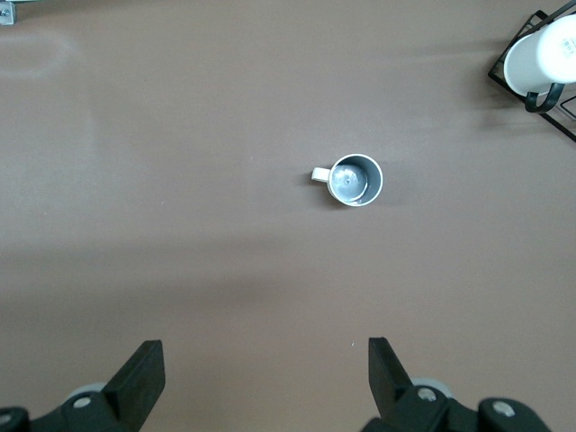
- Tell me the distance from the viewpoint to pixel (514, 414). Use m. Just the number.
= 0.092
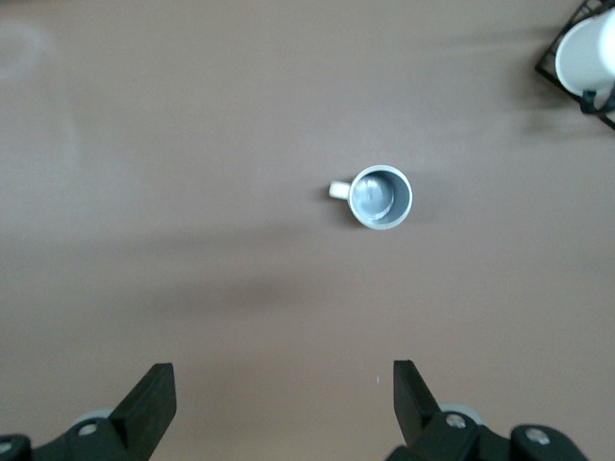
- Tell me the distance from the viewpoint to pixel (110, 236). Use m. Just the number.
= 0.607
